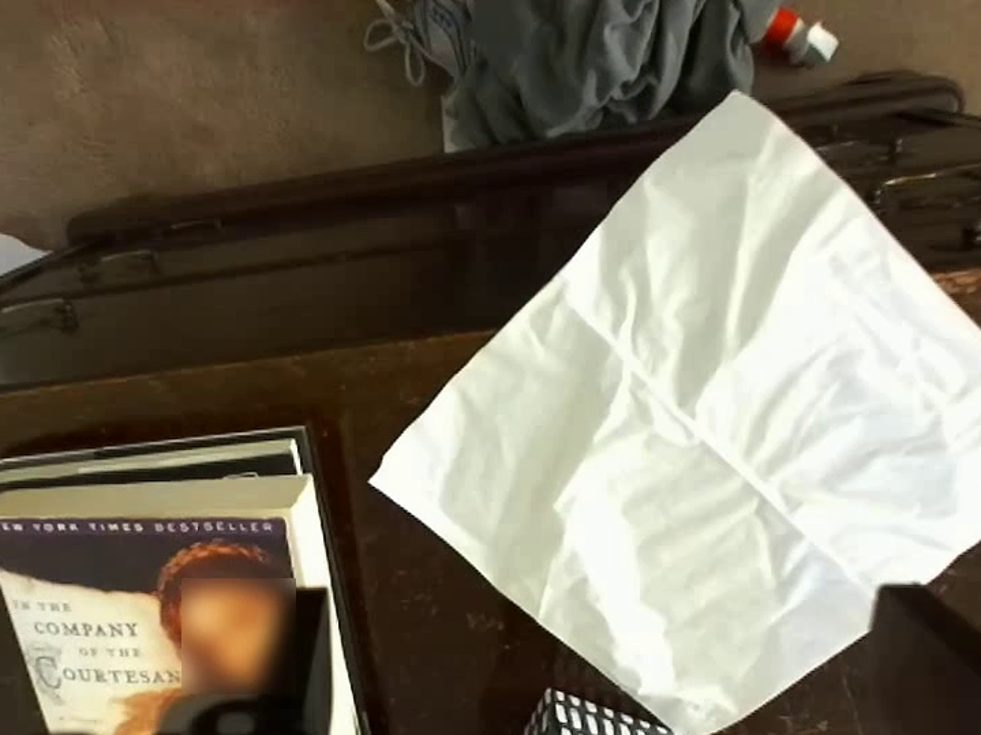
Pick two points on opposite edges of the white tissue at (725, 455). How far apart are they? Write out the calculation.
True size ≈ 20.3 cm
Opposite edges: (551, 630), (917, 265)
Apparent size = sqrt((917 - 551)^2 + (630 - 265)^2) = 517 px
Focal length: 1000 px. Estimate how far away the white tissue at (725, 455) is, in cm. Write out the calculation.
Distance from the camera = focal length * true size / apparent size = 1000 * 20.3 / 517 = 39.3 cm
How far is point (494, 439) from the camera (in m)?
0.41
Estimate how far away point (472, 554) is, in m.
0.43
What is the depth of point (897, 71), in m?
1.00
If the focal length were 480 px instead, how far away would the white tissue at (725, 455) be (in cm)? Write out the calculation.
Distance from the camera = focal length * true size / apparent size = 480 * 20.3 / 517 = 18.8 cm
